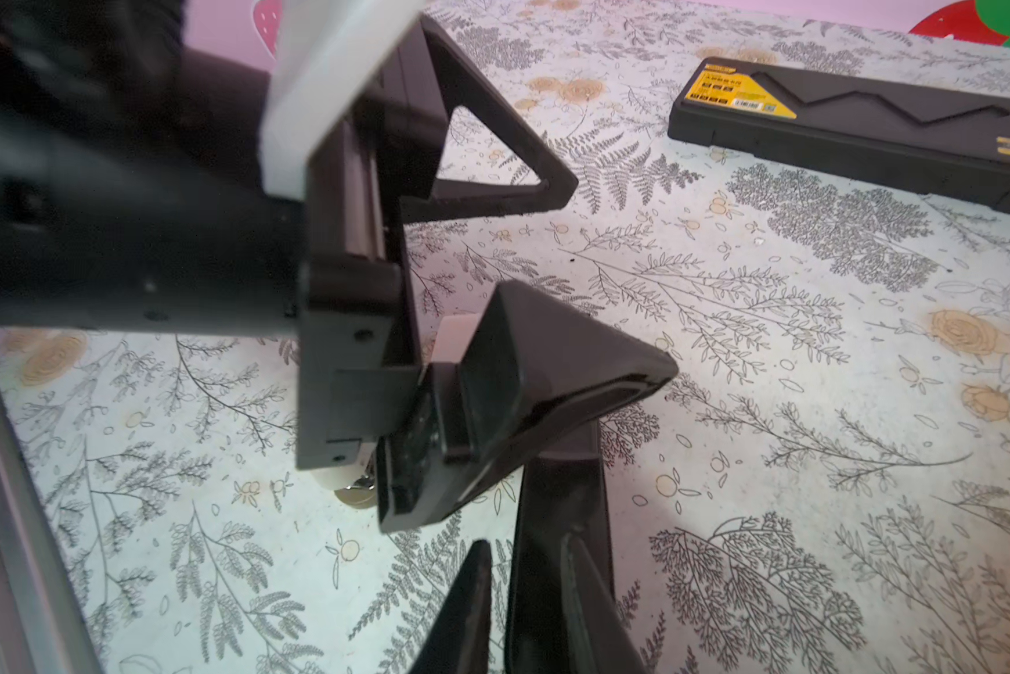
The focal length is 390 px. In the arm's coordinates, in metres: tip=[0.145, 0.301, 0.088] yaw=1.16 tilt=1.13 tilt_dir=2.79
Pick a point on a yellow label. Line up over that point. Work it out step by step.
Yellow label: pixel (724, 88)
Where the gripper would land: (541, 596)
Gap right in the picture ≈ 0.155 m
Gap up in the picture ≈ 0.314 m
Picture right, in the arm's axes = (cos(yaw), sin(yaw)) = (cos(1.16), sin(1.16)) = (0.399, 0.917)
Picture up, in the arm's axes = (-sin(yaw), cos(yaw)) = (-0.917, 0.399)
Move = gap right × picture right + gap up × picture up = 0.155 × (0.399, 0.917) + 0.314 × (-0.917, 0.399) = (-0.226, 0.267) m
Target = tip + move = (0.145, 0.301) + (-0.226, 0.267) = (-0.081, 0.568) m
Length of the move = √((-0.226)² + 0.267²) = 0.350 m
Lined up already (within 0.02 m)? 0.350 ≥ 0.02, so no
